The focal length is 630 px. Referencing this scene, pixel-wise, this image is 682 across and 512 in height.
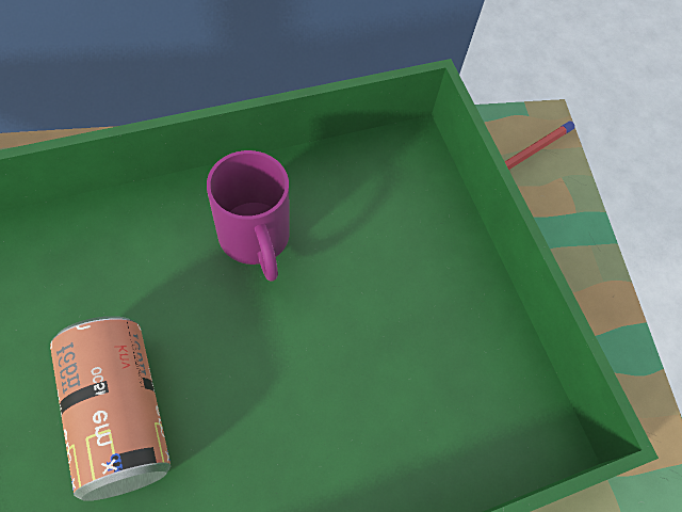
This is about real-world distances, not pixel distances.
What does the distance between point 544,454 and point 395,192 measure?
0.279 meters

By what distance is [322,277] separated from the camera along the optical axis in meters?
0.580

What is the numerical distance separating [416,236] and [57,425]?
13.68 inches

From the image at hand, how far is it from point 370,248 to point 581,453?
0.851 feet

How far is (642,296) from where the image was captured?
154.7 cm

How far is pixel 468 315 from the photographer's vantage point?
1.879ft

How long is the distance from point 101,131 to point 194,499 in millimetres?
312

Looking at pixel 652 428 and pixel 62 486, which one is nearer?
pixel 62 486

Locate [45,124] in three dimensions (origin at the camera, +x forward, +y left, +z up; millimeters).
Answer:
(1054, 482, 215)

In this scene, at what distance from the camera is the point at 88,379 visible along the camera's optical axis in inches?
18.15

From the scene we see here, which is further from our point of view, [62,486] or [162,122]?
[162,122]

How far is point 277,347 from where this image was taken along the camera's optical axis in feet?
1.798

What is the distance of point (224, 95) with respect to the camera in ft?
3.436

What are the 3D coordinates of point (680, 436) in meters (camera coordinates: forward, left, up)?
(0.538, -0.299, -0.159)

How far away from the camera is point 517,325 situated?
57.1 cm

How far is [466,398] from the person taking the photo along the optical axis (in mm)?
539

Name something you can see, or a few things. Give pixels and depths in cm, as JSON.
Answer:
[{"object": "can", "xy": [108, 408], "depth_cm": 45.3}, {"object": "pencil", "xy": [539, 144], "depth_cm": 65.6}, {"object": "mug", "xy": [247, 195], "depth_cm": 59.2}]
